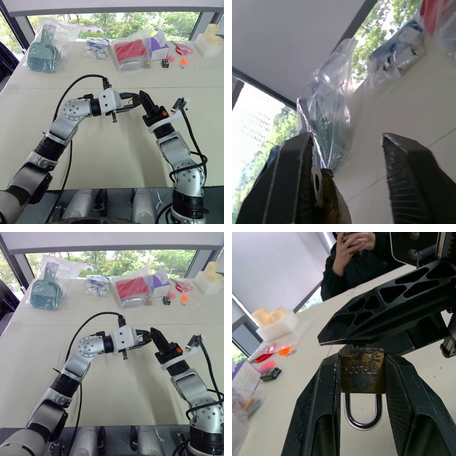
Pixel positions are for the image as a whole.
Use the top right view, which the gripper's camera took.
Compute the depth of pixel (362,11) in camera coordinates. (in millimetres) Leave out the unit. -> 762
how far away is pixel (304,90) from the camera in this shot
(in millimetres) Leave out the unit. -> 688
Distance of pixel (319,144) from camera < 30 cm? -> no
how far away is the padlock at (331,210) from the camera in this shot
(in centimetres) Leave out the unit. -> 9.9
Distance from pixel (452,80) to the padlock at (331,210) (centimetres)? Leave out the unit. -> 28.5
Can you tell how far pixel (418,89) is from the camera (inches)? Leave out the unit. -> 16.3
